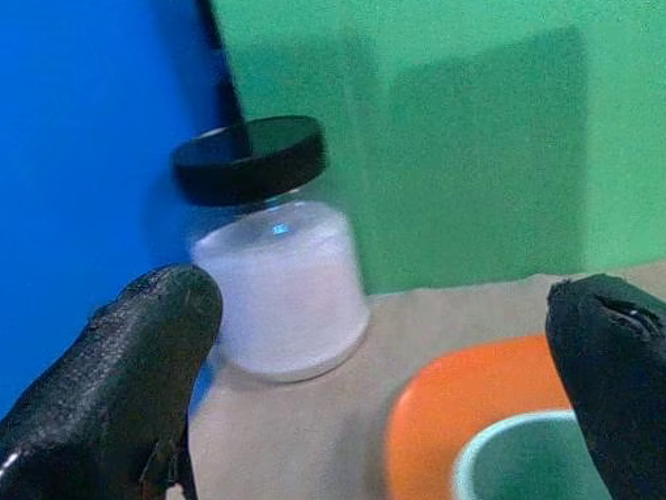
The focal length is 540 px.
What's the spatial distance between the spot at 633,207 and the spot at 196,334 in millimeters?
around 386 mm
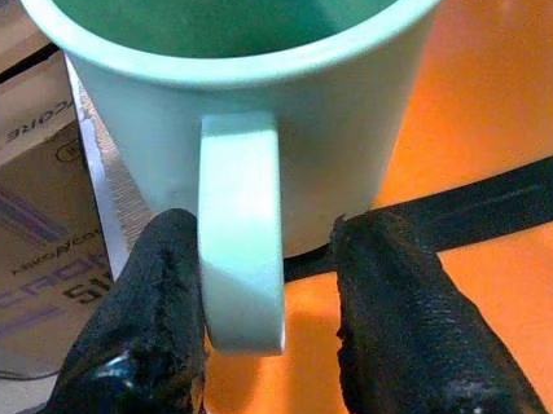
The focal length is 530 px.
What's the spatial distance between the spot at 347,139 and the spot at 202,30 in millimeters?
around 81 mm
